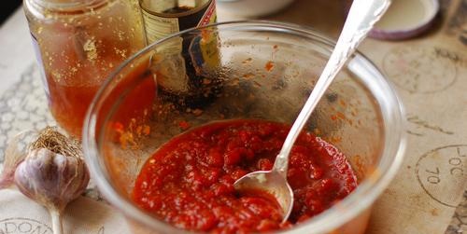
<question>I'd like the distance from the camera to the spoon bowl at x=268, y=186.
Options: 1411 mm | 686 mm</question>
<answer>686 mm</answer>
